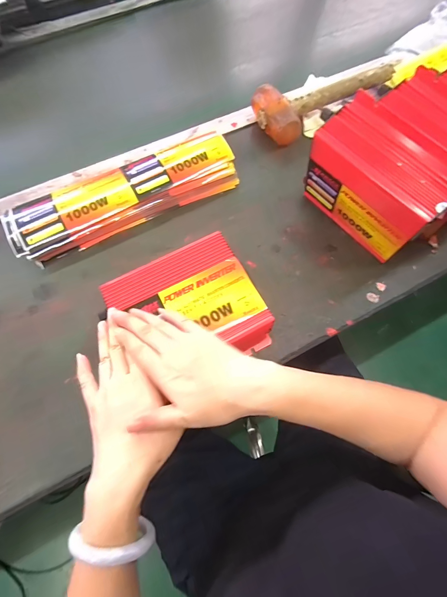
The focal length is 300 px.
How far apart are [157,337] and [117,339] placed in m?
0.045

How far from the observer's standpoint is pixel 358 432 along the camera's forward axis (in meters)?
0.307

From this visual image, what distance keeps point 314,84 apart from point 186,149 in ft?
1.001

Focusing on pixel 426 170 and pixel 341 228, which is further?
pixel 341 228

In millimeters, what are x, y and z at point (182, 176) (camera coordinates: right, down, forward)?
(-64, -188, 459)

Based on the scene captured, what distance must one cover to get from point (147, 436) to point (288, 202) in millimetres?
396

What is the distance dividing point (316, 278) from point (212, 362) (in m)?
0.225

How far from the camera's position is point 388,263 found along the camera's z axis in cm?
44.6

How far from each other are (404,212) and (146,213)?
0.346 meters

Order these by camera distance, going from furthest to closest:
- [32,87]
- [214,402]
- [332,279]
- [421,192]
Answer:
[32,87]
[332,279]
[421,192]
[214,402]

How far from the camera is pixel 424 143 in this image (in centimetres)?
32.7

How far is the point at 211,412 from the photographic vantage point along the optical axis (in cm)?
27.4

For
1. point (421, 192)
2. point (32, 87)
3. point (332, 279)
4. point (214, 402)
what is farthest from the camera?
point (32, 87)

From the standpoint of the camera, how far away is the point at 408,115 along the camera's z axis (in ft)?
1.195

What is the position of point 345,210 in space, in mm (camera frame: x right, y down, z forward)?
(174, -125, 425)

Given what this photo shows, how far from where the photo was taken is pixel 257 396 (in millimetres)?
279

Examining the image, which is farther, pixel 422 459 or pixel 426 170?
pixel 426 170

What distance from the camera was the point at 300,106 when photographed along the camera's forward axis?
50.5 centimetres

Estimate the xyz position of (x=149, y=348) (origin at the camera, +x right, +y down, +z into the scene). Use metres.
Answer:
(-0.076, 0.052, 0.307)

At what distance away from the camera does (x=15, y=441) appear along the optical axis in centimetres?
36.7

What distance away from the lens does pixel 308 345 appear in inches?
15.90

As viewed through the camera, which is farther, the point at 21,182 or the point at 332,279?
the point at 21,182

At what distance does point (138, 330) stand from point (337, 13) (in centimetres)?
90.3
